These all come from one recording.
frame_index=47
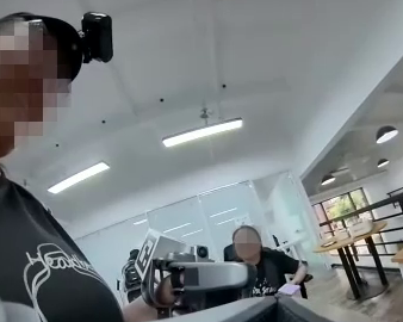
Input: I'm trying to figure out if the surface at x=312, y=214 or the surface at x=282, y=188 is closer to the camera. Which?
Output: The surface at x=312, y=214
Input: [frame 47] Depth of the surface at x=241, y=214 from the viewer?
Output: 3.51 meters
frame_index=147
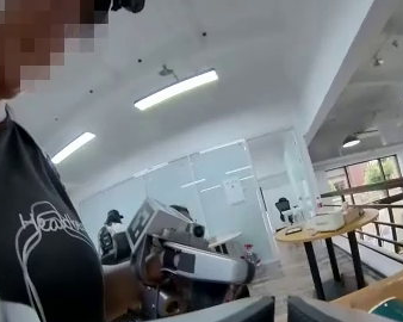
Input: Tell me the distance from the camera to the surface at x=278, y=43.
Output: 2.79 meters
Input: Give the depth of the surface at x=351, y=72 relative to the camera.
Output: 1.46 meters
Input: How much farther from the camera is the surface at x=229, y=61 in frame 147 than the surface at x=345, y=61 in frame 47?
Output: 1.34 meters
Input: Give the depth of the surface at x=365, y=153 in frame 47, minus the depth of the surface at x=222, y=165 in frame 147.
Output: 1.76 meters
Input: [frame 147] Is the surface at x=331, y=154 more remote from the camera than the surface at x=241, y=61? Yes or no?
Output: Yes
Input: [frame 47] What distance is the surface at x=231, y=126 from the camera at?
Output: 2.96 meters
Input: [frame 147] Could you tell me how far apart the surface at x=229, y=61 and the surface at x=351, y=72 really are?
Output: 2.15 meters
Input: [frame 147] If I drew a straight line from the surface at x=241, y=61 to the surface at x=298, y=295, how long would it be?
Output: 3.73 meters
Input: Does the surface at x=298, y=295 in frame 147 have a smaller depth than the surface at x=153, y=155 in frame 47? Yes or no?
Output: Yes
